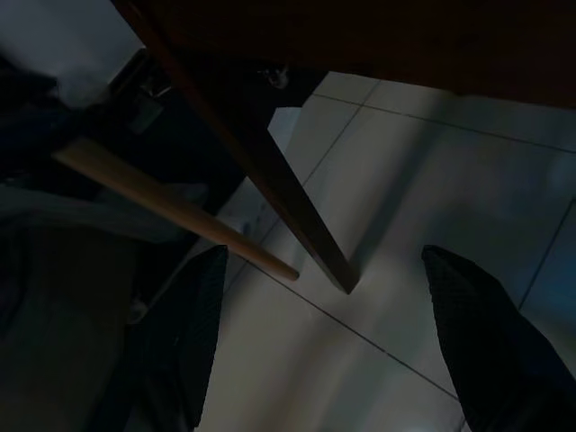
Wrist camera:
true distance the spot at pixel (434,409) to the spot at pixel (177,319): 65.1 cm
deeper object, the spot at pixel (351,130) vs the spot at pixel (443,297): The spot at pixel (351,130)
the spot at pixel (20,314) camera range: 59.3 cm
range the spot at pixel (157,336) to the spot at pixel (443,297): 7.2 cm
